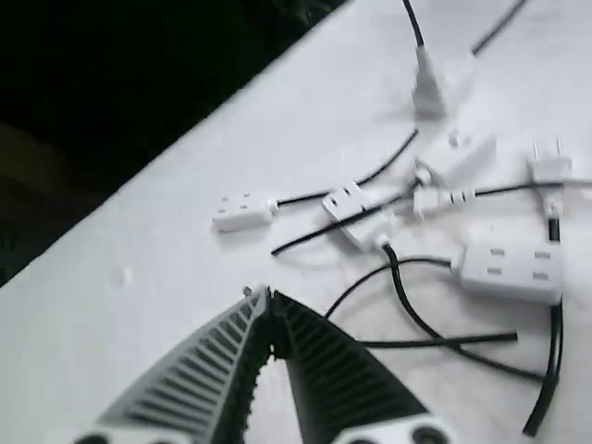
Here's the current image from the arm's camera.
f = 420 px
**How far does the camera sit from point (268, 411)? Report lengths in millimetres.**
254 mm

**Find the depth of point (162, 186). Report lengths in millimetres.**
390 mm

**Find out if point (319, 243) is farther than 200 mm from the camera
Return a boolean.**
true

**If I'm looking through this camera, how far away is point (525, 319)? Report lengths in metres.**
0.217 m

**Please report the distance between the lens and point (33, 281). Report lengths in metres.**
0.413 m

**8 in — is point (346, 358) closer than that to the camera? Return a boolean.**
true

